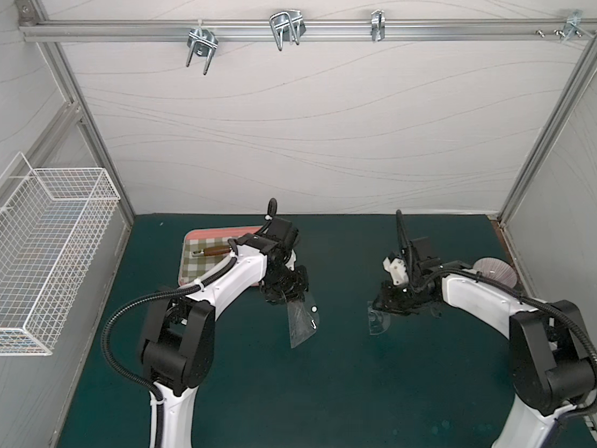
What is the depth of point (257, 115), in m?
0.995
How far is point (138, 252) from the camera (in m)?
1.154
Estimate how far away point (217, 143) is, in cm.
105.6
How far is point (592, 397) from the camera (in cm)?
92.7
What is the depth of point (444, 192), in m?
1.210
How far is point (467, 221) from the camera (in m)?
1.259
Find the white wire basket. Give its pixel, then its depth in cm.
(7, 280), 69.3 cm
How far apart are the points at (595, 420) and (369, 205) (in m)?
0.783
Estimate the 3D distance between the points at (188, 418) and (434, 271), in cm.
48.9
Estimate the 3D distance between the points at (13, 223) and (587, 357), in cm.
94.6
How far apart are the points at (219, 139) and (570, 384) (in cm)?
92.7
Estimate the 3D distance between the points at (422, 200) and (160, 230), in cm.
81.3
